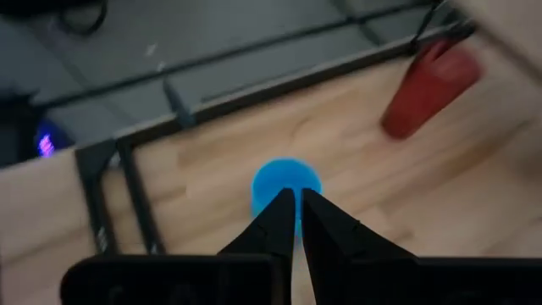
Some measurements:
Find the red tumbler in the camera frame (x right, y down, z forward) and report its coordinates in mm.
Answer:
(233, -114, 367)
